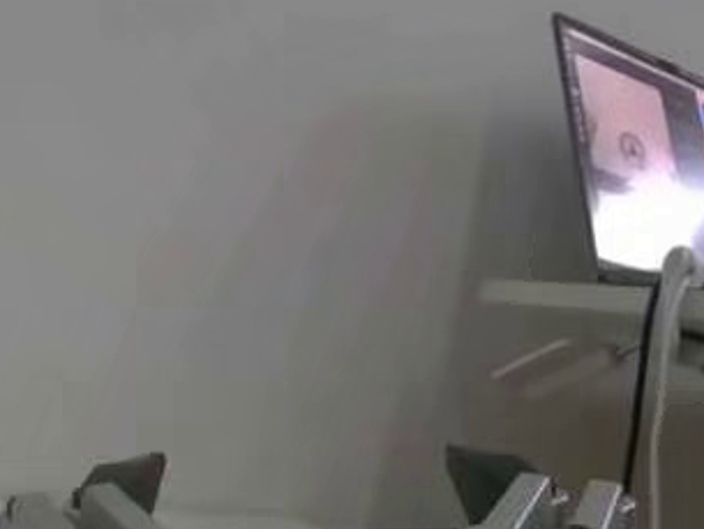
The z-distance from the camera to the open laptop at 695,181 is 0.734 m.
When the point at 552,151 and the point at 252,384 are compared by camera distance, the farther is the point at 552,151.
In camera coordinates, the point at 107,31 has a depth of 0.582 m.
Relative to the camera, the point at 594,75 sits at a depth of 0.694 m.
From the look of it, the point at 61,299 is 0.562 m from the camera.
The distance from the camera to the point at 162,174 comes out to 0.602 m.
